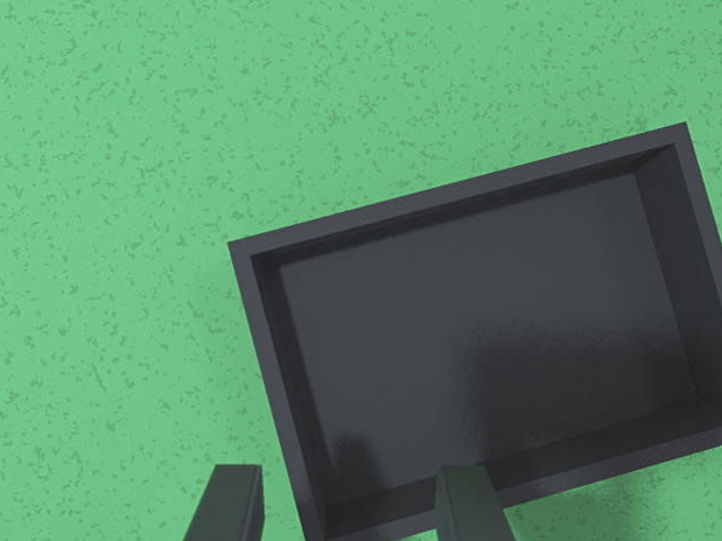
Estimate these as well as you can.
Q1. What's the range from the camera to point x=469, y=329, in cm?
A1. 24.4 centimetres

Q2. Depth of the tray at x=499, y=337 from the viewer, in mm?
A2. 245 millimetres

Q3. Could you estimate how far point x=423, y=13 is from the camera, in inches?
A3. 9.8 inches

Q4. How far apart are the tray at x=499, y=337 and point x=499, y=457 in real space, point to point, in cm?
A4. 4.8 centimetres

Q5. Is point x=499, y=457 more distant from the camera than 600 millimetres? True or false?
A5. false

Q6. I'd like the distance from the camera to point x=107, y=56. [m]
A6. 0.242 metres

